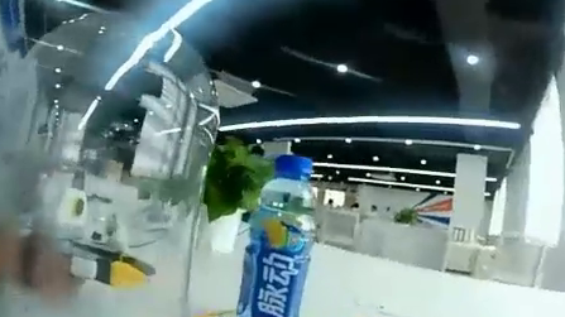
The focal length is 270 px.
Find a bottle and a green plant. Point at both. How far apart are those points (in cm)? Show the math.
Bottle: at (277, 260), depth: about 25.2 cm
Green plant: at (238, 174), depth: about 64.4 cm
Difference in the image plane: about 15.5 cm
Depth difference = 64.4 - 25.2 = 39.2 cm
Distance = sqrt(difference in the image plane^2 + depth difference^2) = sqrt(15.5^2 + 39.2^2) = 42.2 cm
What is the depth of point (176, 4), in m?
2.207
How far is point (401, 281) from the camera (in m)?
0.695
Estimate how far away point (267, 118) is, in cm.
486.7
